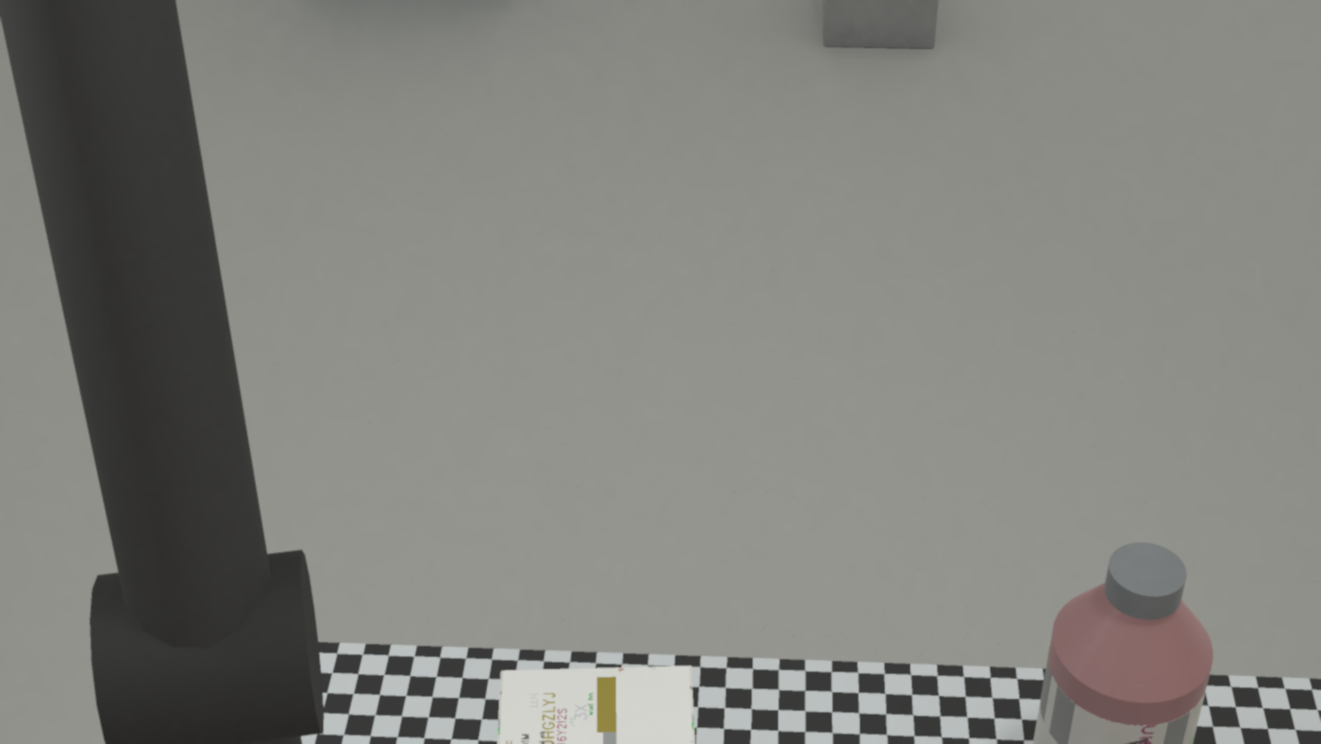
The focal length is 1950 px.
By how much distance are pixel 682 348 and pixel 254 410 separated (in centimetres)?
47.1

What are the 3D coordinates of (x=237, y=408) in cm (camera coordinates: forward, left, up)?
(62.6, 13.6, -1.2)

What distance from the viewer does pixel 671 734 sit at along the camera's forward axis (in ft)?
1.997

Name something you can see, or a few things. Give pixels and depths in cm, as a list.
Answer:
- bottle (1127, 658): 76.4 cm

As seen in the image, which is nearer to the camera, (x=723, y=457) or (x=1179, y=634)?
(x=1179, y=634)

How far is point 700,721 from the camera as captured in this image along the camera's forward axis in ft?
2.896

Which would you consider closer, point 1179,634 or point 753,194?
point 1179,634

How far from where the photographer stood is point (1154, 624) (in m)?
0.762

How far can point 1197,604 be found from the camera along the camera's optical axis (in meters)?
1.852

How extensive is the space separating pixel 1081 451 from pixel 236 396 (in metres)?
1.514

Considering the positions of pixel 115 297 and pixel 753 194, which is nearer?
pixel 115 297

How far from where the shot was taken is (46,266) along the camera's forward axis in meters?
2.295

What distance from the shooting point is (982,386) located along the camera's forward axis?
2108 millimetres

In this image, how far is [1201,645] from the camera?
77.7 cm

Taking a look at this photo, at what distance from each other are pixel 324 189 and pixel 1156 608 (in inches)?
70.82

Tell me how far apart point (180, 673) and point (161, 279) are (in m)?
0.143

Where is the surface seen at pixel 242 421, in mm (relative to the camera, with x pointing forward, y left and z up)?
(632, 136, -16)

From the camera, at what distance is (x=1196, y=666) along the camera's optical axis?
771 millimetres
